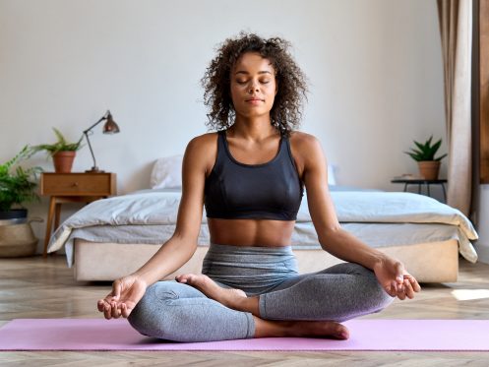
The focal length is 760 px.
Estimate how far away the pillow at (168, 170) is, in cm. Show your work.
Edges: (166, 157), (166, 189)
True span: about 24.1 cm
Span in pixels = 189 - 157 = 32 px
Distance from the camera = focal length * true span / span in pixels = 760 * 24.1 / 32 = 572.4 cm
